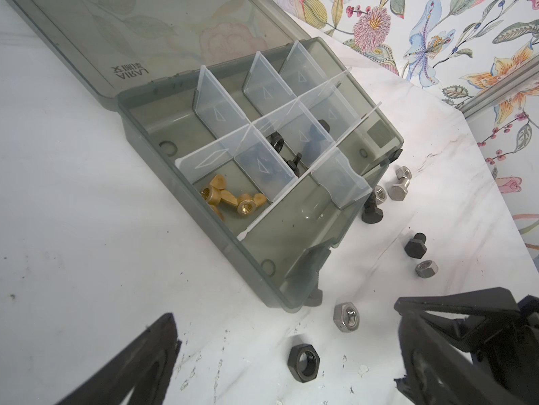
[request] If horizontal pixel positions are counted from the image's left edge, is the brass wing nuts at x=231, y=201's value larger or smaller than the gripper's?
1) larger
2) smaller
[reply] 2)
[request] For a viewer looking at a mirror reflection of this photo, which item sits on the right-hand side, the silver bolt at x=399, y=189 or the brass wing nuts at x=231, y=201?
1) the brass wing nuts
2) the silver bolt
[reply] 1)
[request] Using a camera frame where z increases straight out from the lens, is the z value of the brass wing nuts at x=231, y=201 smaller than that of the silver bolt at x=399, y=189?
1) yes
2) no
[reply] 1)
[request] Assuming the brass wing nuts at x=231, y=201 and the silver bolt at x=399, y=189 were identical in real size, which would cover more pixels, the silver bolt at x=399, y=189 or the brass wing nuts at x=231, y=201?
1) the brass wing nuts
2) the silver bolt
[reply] 1)
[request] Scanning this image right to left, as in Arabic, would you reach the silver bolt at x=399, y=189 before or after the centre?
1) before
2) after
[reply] 1)
